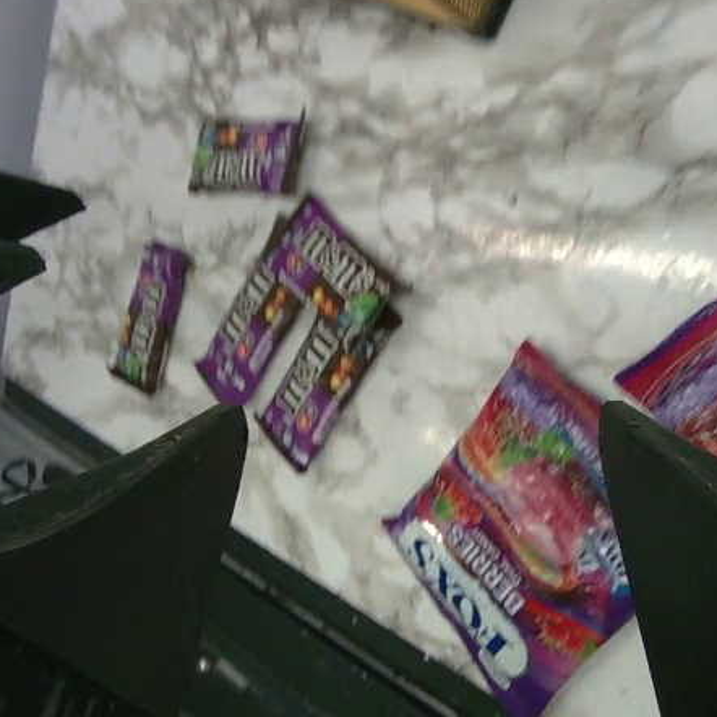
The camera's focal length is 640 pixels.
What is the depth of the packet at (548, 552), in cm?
31.5
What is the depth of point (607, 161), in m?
0.335
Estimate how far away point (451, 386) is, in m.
0.382
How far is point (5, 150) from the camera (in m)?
0.697
